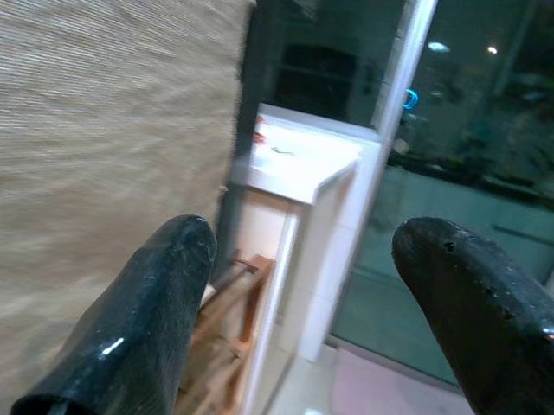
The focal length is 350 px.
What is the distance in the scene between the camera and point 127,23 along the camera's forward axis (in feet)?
0.72

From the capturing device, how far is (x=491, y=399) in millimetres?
66

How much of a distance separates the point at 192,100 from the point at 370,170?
2.756 ft

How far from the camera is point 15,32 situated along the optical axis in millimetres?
163

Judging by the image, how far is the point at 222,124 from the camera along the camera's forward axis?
370 mm

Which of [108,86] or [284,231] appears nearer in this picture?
[108,86]

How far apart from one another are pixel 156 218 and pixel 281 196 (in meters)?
0.36

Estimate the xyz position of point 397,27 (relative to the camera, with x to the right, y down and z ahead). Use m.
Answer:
(0.375, -0.530, 1.051)

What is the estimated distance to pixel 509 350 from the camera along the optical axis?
0.06 meters

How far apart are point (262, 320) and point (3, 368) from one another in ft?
1.75

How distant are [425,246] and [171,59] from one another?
24.8 cm

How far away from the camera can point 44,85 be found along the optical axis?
0.18 metres

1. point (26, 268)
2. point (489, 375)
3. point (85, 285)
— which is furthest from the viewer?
point (85, 285)

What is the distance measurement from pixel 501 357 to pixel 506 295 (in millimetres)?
12

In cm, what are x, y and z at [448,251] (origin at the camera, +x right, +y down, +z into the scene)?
(3.8, 1.1, 7.5)

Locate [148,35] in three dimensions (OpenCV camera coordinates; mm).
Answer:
(-88, -114, 238)

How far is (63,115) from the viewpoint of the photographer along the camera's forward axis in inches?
7.64

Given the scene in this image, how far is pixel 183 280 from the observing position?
0.250 ft

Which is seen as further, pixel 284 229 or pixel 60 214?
pixel 284 229

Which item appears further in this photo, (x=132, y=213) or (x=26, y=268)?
(x=132, y=213)

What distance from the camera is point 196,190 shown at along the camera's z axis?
35.3 centimetres

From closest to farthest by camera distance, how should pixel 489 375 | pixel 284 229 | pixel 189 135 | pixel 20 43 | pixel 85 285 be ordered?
1. pixel 489 375
2. pixel 20 43
3. pixel 85 285
4. pixel 189 135
5. pixel 284 229

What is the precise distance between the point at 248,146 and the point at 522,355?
0.44 m
